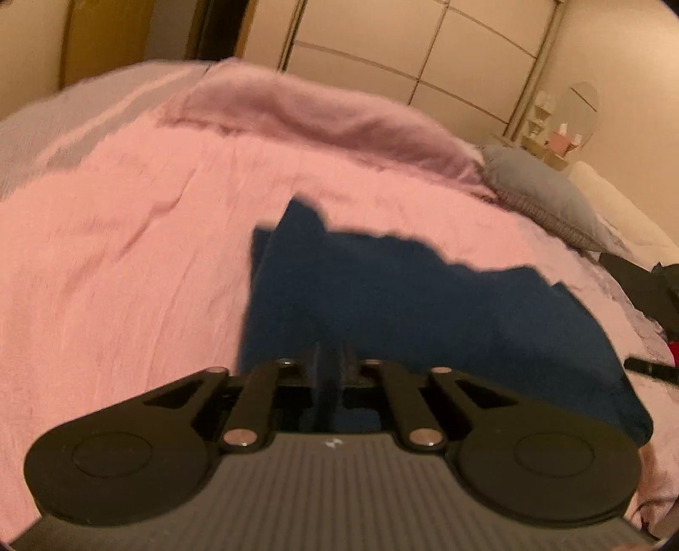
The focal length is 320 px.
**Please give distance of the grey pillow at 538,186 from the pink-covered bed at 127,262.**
86.0 cm

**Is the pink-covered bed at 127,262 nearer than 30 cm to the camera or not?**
yes

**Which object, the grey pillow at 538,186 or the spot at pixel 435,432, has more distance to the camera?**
the grey pillow at 538,186

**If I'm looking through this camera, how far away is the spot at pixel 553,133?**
153.7 cm

